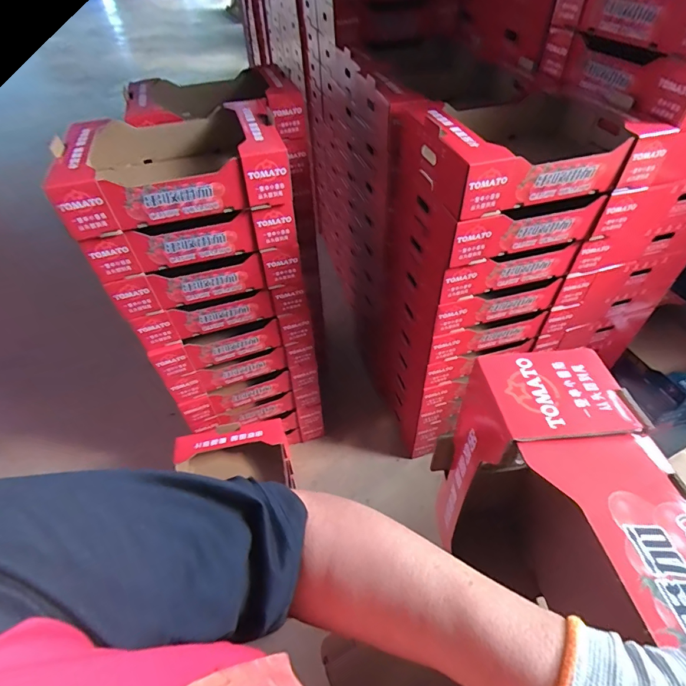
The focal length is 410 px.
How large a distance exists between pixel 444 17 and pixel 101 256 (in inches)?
54.52

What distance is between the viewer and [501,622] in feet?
0.63

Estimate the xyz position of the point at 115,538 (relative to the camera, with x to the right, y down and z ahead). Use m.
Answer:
(-0.103, 0.088, 0.183)

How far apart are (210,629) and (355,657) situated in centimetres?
32.3

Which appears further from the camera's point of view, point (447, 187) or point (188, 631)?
point (447, 187)

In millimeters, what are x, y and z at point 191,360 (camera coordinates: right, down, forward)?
(-374, 44, 1003)

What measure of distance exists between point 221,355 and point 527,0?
1.20 m

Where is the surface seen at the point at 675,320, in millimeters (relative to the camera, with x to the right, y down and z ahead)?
(1127, -77, 1375)

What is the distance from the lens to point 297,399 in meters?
1.27

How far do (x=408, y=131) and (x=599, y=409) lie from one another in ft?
2.24

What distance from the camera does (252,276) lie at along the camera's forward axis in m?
0.90

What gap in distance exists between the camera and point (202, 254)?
82.1 centimetres

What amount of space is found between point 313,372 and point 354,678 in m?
0.82

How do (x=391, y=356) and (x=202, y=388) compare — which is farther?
(x=391, y=356)

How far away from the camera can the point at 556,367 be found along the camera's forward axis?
0.33m

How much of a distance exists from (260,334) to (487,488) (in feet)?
2.22

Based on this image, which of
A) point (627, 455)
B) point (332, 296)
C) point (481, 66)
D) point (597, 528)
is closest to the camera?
point (597, 528)

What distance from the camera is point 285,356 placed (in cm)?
111.3

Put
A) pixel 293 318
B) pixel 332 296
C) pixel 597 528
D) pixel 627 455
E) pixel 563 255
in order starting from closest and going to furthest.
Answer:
pixel 597 528
pixel 627 455
pixel 563 255
pixel 293 318
pixel 332 296

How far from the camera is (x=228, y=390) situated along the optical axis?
44.70 inches

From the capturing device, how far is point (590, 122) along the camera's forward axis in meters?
0.83

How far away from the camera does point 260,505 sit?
0.24 m

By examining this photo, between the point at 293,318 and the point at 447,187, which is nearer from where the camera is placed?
the point at 447,187
